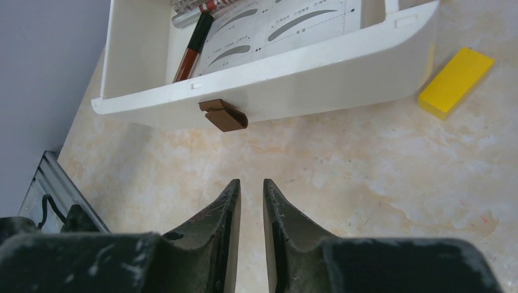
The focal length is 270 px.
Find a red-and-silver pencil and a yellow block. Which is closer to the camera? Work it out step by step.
Red-and-silver pencil: pixel (186, 18), depth ~ 27.4 cm
Yellow block: pixel (443, 94), depth ~ 20.8 cm
Comparison: 20.8 < 27.4
Closer to the camera: yellow block
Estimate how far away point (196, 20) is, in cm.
27.4
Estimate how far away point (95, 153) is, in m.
0.501
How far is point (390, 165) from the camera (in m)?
0.241
